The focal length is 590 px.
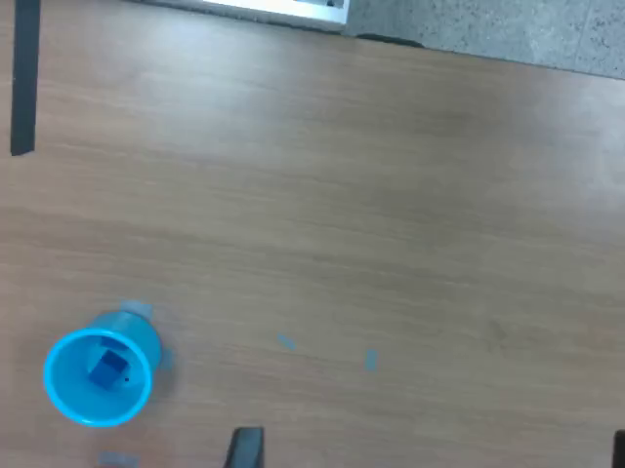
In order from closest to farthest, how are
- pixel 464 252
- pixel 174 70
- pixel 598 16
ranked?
1. pixel 174 70
2. pixel 464 252
3. pixel 598 16

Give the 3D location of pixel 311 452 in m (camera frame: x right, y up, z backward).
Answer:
(-0.001, -0.239, -0.661)

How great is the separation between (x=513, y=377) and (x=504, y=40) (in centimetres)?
77.7

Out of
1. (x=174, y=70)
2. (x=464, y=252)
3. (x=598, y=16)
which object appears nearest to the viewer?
(x=174, y=70)

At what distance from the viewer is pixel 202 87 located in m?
0.570

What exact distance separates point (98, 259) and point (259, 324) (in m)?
0.176

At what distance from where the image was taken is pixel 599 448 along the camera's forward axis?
2.180 feet

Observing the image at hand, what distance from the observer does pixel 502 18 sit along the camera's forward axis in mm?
1173

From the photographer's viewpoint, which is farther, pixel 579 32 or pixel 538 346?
pixel 579 32

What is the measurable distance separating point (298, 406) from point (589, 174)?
0.383 metres

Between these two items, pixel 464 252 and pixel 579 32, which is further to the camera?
pixel 579 32

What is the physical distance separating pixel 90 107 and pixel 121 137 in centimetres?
3.9

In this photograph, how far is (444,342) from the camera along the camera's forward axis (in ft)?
2.081

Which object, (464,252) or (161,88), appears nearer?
(161,88)

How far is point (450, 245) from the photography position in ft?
2.001

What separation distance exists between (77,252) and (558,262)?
48.8cm

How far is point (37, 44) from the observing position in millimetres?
558

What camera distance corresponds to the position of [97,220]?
0.598 meters

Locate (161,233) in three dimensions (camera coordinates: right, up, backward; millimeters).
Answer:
(-151, 2, -602)

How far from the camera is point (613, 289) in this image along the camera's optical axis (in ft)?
2.043

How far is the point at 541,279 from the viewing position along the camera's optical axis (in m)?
0.619

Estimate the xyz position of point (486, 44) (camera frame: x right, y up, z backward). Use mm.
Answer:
(345, 378, -1185)

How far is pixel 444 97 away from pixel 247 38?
0.195 meters
